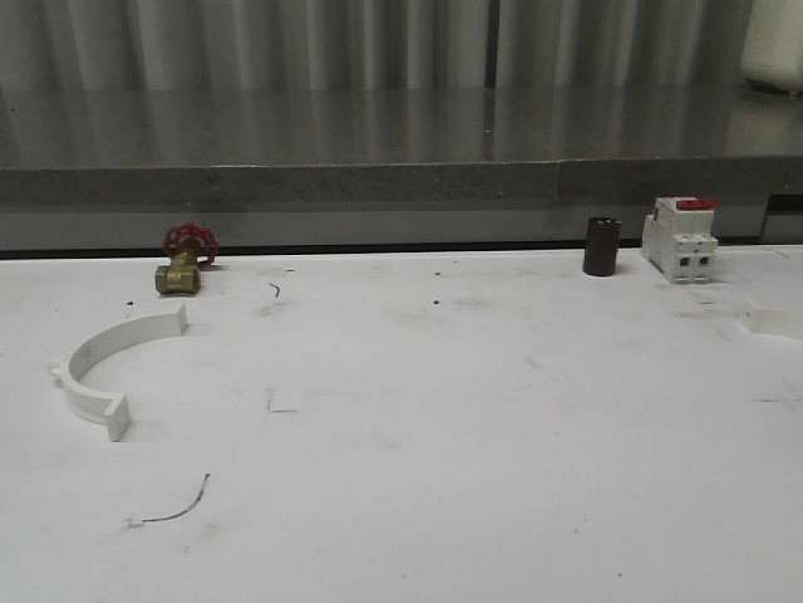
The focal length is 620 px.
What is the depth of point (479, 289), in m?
0.57
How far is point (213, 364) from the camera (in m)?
0.46
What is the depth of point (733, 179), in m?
0.62
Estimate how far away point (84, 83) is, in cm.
124.7
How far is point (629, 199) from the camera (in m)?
0.64
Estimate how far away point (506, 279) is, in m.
0.60
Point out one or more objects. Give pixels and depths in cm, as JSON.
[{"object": "grey stone countertop", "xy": [60, 146], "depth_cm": 128.5}, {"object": "brass valve red handle", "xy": [191, 245], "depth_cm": 60.0}, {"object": "black cylindrical capacitor", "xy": [602, 235], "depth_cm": 57.6}, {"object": "white object on countertop", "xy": [773, 53], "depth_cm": 101.3}]
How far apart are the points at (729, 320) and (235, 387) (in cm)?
39.6
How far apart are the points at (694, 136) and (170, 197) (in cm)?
115.7
